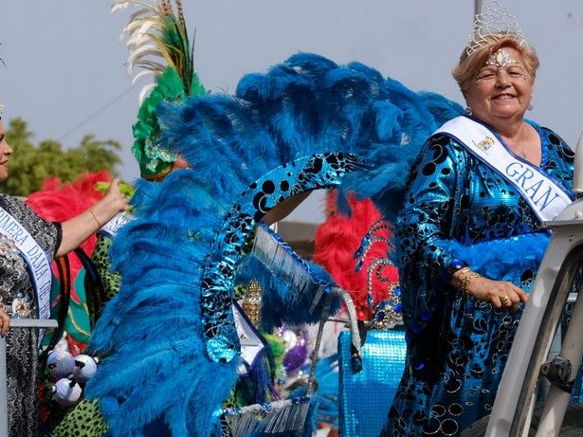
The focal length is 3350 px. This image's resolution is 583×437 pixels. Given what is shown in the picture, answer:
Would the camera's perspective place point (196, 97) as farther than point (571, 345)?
Yes

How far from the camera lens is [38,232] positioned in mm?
11857

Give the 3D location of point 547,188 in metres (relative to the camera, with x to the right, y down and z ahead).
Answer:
(0.74, -0.09, 9.75)

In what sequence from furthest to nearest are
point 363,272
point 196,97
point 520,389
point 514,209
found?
point 363,272, point 196,97, point 514,209, point 520,389

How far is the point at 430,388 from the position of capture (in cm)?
993

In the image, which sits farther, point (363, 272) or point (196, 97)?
point (363, 272)

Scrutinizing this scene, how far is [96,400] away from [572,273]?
20.0ft

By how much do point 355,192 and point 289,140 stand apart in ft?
1.01

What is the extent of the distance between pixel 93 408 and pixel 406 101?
2.34m

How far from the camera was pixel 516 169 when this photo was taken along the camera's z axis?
32.0 ft

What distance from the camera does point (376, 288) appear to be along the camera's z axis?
14.3m

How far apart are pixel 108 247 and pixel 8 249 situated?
3.40 ft

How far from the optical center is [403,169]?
35.4 feet

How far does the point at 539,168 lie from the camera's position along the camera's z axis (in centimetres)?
994

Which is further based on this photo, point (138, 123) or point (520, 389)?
point (138, 123)

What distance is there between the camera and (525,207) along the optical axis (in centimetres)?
975

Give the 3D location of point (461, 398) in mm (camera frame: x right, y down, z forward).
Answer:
(492, 522, 9723)

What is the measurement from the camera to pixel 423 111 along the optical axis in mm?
11250

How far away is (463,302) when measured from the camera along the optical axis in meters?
9.73

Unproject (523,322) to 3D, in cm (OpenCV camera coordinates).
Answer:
(47, 21, 675)

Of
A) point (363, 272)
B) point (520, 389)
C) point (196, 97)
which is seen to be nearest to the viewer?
point (520, 389)

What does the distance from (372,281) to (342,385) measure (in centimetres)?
341

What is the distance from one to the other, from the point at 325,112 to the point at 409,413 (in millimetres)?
1721
